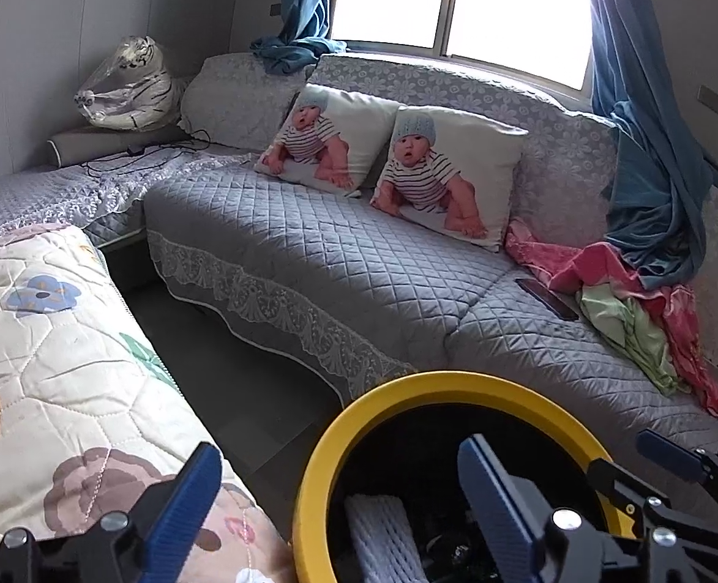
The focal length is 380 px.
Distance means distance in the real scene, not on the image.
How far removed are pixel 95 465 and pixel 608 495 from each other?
282 mm

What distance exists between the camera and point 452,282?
70.0cm

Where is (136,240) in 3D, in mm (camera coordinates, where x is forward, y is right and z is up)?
(1059, -709, 188)

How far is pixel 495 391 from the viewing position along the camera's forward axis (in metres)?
0.31

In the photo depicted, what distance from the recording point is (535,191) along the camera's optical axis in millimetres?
992

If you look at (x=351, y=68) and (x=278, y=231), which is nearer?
(x=278, y=231)

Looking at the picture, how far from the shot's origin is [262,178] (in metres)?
1.12

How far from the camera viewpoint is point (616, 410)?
18.61 inches

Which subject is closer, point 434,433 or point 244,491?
point 244,491

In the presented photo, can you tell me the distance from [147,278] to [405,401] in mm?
1189

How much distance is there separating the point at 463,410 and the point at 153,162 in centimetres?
141.4

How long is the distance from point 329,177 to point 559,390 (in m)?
0.86

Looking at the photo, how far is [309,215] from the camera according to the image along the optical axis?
34.41 inches

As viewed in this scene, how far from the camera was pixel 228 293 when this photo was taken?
0.86 m

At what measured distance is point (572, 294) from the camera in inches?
31.07

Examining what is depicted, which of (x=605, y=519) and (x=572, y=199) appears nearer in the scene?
(x=605, y=519)

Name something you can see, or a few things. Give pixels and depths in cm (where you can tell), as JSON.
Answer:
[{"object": "white foam net sleeve", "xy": [396, 574]}, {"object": "grey quilted sofa", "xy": [340, 250], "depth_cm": 72.6}, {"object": "yellow-rimmed black trash bin", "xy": [340, 457], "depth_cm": 23.2}, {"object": "floral quilt", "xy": [2, 372]}]

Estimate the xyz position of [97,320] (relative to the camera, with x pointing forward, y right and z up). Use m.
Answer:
(0.274, -0.230, -0.017)
